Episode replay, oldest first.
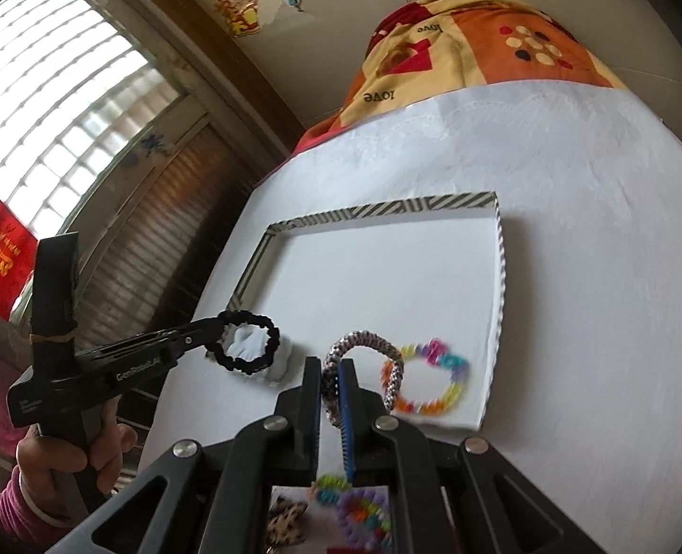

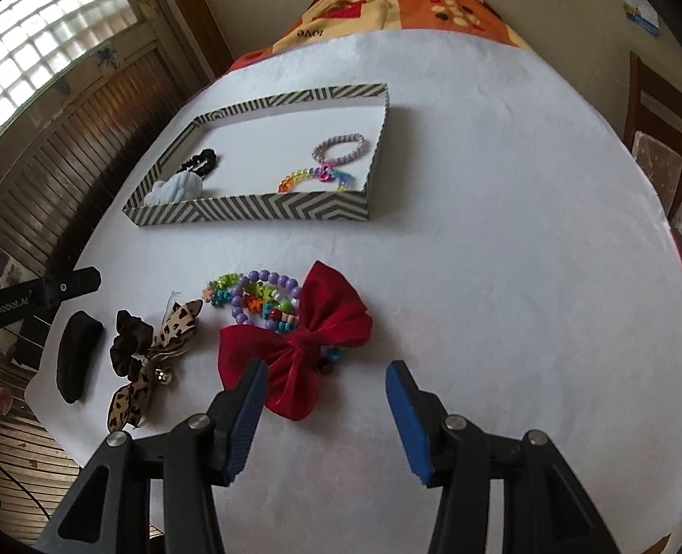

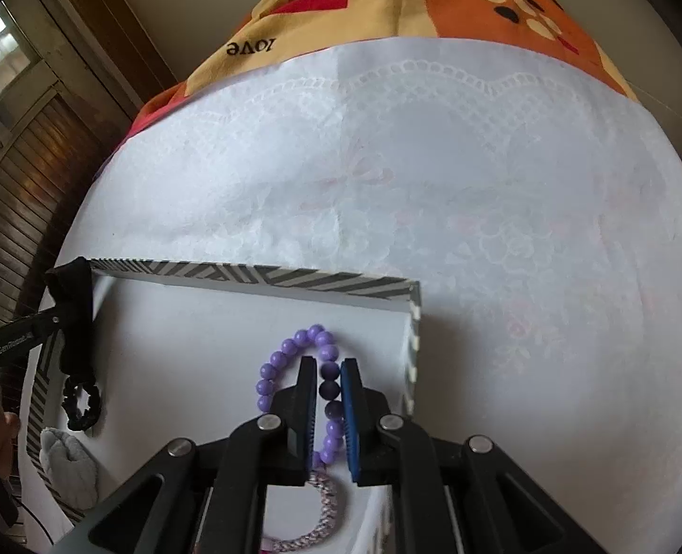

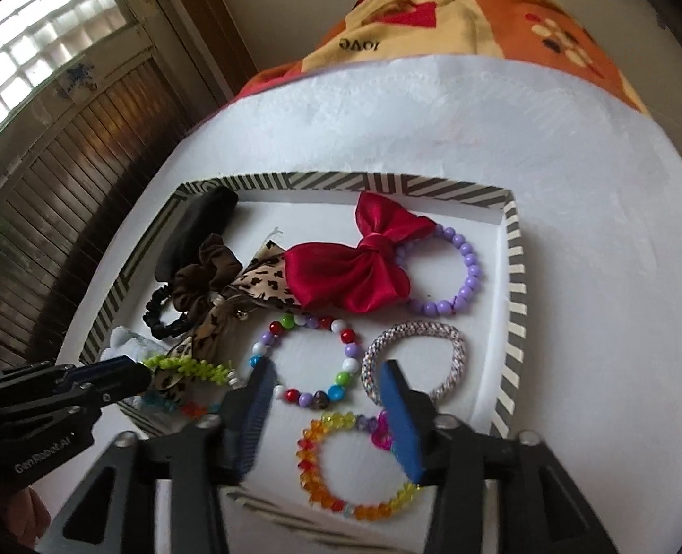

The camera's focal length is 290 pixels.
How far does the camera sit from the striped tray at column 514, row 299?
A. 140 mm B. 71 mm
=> A
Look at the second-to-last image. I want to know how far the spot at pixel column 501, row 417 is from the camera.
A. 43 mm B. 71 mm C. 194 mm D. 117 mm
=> D
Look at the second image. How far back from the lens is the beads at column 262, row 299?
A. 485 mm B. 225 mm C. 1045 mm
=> B
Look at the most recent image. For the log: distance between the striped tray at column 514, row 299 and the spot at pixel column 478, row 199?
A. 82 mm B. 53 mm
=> A
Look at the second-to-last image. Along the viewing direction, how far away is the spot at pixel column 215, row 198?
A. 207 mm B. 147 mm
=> A
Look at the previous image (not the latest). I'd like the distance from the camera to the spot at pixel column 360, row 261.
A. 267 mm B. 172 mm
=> B
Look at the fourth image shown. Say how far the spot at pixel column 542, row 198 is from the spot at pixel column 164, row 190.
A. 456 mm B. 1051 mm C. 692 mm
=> A
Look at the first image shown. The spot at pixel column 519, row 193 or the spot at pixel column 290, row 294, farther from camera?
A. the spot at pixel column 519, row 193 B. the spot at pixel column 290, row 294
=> B
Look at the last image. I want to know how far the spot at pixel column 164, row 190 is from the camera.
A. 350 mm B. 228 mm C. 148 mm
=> A
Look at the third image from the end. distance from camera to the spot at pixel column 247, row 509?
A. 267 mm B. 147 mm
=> B
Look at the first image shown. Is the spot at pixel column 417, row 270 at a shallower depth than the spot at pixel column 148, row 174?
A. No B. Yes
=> B
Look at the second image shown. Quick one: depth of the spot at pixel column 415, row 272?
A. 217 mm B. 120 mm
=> A
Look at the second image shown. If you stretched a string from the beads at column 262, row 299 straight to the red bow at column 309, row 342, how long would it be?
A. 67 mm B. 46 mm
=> A
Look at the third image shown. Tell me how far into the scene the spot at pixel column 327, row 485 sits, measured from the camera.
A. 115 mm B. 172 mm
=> A
